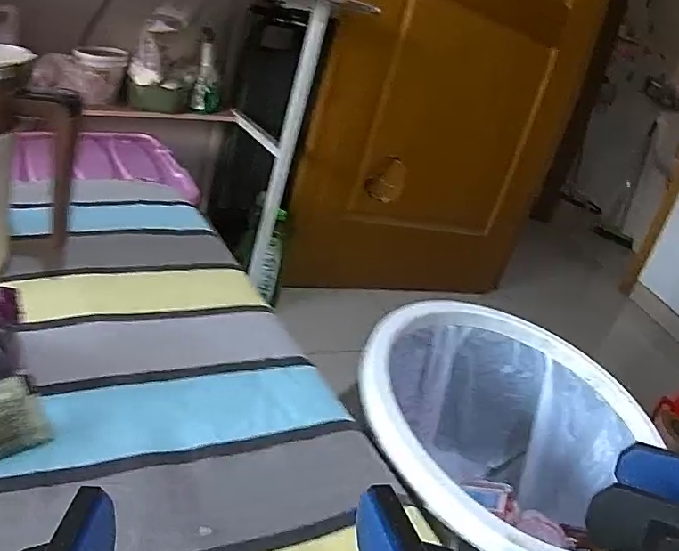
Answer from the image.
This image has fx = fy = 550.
[INFO] estimated depth of the spot at x=56, y=470 (centimetres): 19.0
[INFO] depth to the spot at x=519, y=66 (centimetres): 135.9
[INFO] distance camera to the spot at x=42, y=262 (centimetres): 31.3
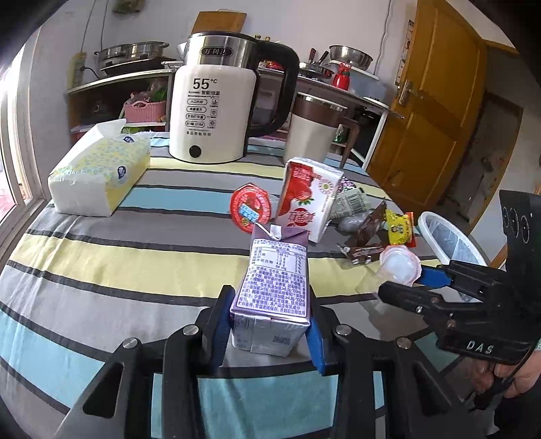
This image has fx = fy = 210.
[INFO] estimated depth of the spot at x=274, y=71 (centimetres): 68.7
[INFO] depth to the spot at x=309, y=252 (centimetres): 20.3
[INFO] distance camera to the spot at x=332, y=74 (centimetres): 75.2
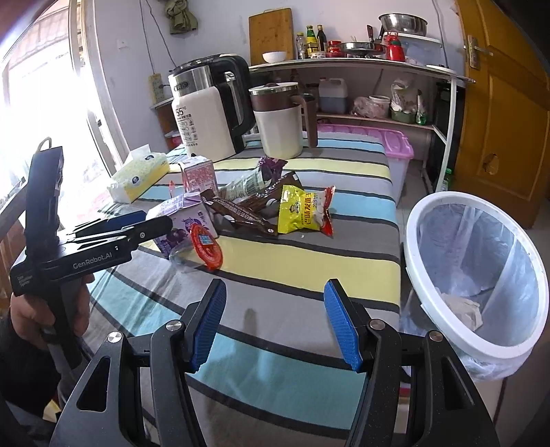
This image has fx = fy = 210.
[INFO] estimated depth of the spot at x=125, y=172 (centimetres): 35.7
[INFO] depth to the spot at x=256, y=220 (centimetres): 22.4
[INFO] distance camera to the spot at x=233, y=101 (centimetres): 37.5
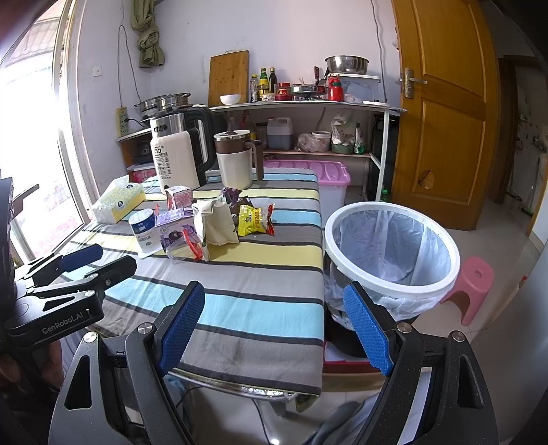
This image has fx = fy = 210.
[INFO] estimated depth of the spot at x=269, y=347 (centimetres): 18.1
[INFO] depth to the spot at x=327, y=140 (centimetres): 123.3
[INFO] distance camera to the spot at x=222, y=249 (centimetres): 31.2
